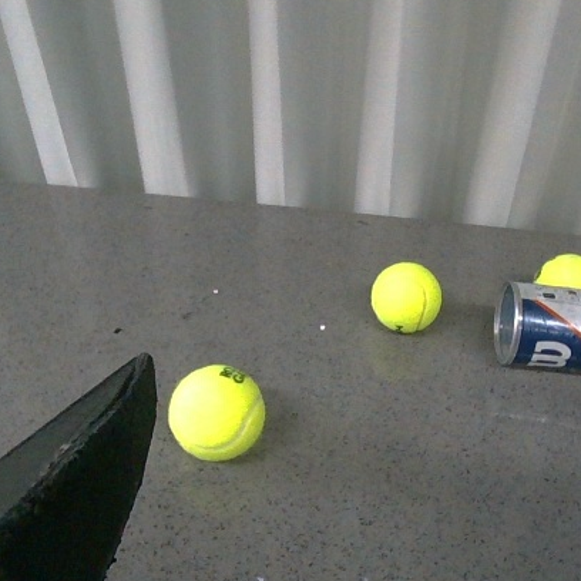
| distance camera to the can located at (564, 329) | 47.2 centimetres. |
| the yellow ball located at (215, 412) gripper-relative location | 8.5 centimetres left, 20.5 centimetres down and 19.7 centimetres forward. |
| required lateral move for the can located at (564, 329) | Right. |
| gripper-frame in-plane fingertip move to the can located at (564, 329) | 18.6 centimetres right and 21.6 centimetres down. |
